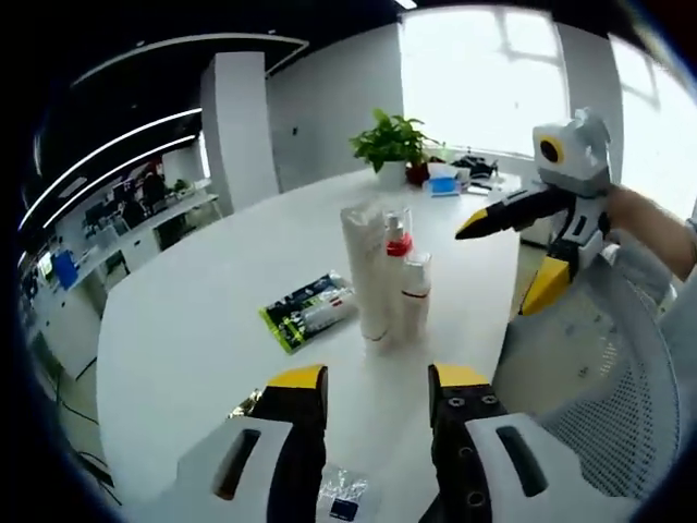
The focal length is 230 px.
the small white bottle at x=417, y=266-the potted plant at x=393, y=144 closer to camera	The small white bottle
the small white bottle at x=417, y=266 - width	3 centimetres
